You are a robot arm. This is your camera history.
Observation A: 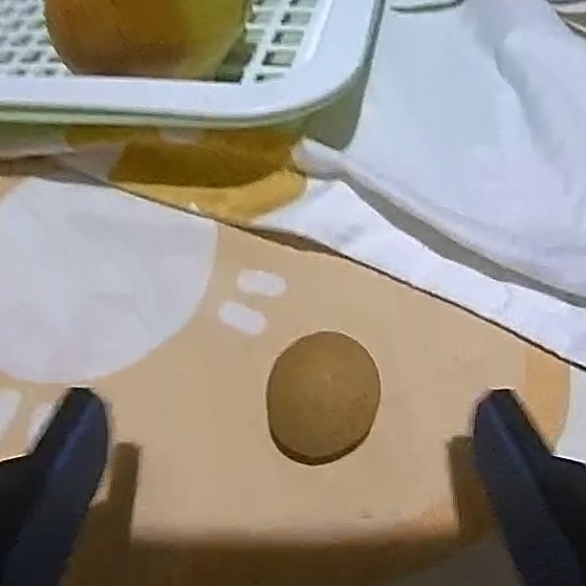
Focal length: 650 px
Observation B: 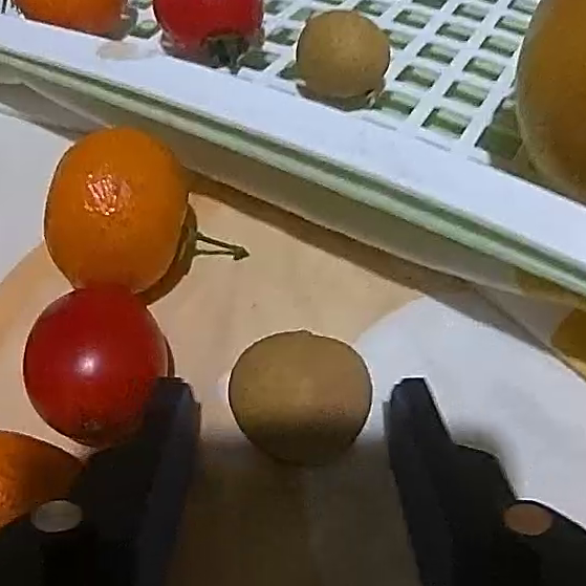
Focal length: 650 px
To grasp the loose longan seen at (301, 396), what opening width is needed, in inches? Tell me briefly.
Maybe 1.1 inches.
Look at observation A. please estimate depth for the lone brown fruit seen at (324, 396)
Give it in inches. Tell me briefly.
I'd estimate 5.1 inches.
